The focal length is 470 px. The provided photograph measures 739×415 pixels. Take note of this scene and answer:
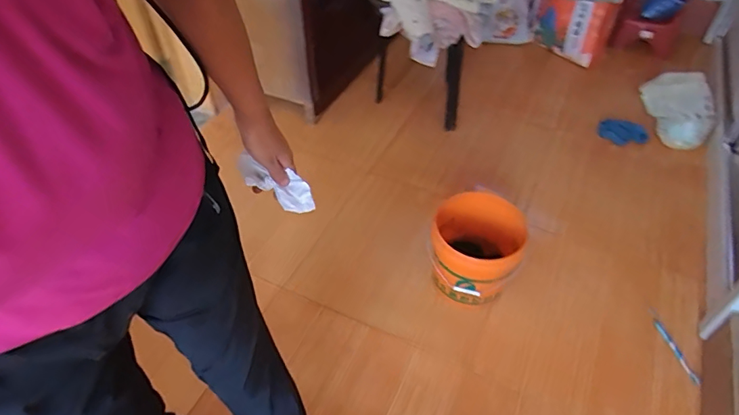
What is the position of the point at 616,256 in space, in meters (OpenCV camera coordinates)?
(0.783, 0.155, 1.474)

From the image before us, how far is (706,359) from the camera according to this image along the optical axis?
1.20m

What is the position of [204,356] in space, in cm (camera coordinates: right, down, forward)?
(-23.9, 21.7, 67.7)

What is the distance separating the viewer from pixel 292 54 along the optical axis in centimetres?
183.1

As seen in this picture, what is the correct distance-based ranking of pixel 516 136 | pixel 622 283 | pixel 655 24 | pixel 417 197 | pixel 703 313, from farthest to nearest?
1. pixel 655 24
2. pixel 516 136
3. pixel 417 197
4. pixel 622 283
5. pixel 703 313

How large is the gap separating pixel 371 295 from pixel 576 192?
823mm

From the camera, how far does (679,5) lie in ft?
6.95

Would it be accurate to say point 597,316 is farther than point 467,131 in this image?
No

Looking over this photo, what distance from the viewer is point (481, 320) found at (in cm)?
138.6

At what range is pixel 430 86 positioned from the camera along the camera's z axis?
6.639 feet

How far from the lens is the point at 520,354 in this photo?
128.7 cm

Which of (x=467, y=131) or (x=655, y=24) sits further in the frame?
(x=655, y=24)

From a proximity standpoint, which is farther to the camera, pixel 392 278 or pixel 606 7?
pixel 606 7

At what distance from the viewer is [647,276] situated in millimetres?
1410

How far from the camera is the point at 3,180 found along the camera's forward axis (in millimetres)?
227

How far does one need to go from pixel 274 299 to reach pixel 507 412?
71.4cm

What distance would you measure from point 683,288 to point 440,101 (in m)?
1.13

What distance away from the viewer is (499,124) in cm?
201.9

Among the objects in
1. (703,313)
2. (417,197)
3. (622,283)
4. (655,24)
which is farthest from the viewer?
(655,24)

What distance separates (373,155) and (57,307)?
1457 millimetres

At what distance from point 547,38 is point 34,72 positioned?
2.45 meters

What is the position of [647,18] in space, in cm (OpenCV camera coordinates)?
(131.0, -89.0, 219.0)

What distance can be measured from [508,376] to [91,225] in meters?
1.17
